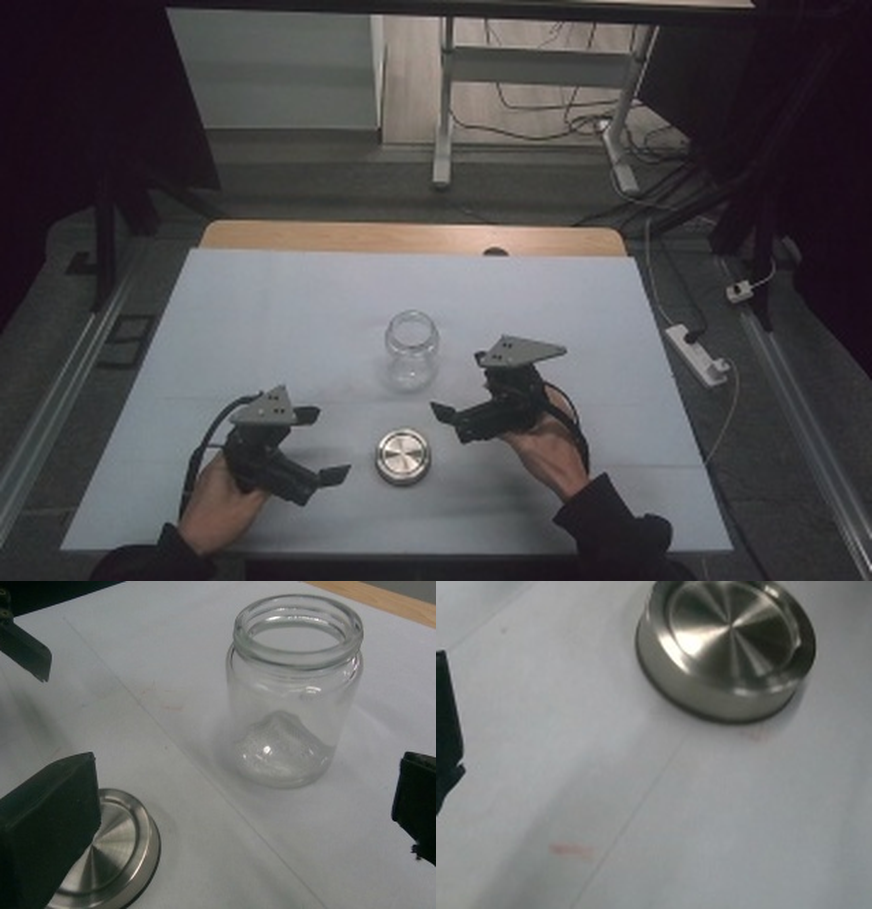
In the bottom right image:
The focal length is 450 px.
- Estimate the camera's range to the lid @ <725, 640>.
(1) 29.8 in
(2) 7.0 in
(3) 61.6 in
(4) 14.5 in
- (2) 7.0 in
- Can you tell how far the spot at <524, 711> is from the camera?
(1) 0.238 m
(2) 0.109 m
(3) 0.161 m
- (3) 0.161 m
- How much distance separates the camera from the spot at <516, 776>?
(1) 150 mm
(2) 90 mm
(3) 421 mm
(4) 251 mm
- (1) 150 mm
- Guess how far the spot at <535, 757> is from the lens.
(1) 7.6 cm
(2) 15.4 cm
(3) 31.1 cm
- (2) 15.4 cm
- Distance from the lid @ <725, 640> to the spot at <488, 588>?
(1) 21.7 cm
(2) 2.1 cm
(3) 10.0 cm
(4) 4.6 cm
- (3) 10.0 cm
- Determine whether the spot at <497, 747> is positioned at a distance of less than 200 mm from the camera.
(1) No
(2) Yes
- (2) Yes
